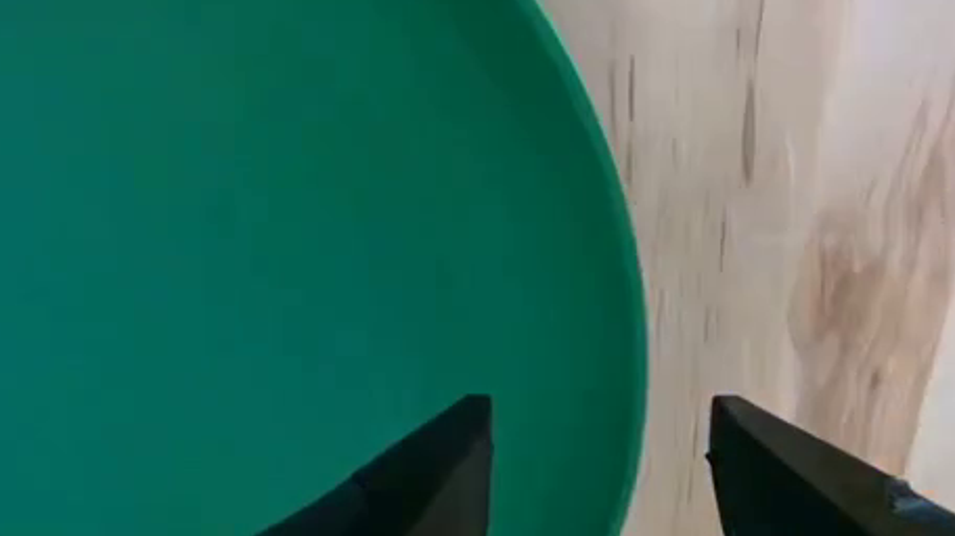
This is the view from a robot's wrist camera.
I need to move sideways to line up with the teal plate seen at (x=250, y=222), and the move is 7.7 centimeters to the left.
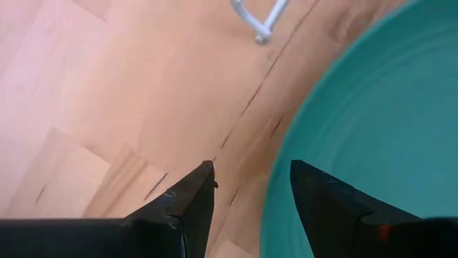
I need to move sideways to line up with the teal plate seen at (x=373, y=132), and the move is 7.0 centimeters to the right.
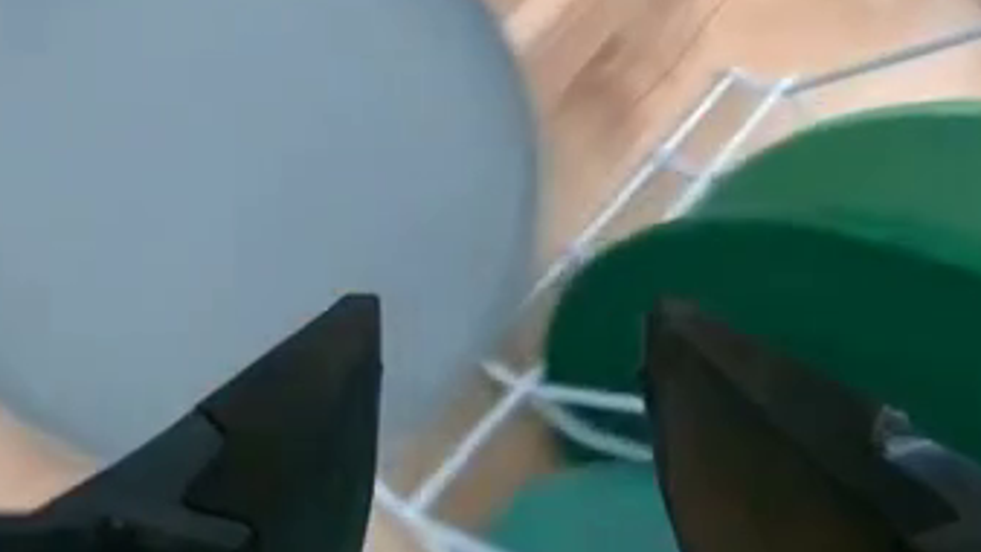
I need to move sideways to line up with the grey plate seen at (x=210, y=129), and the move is 10.2 centimeters to the left.
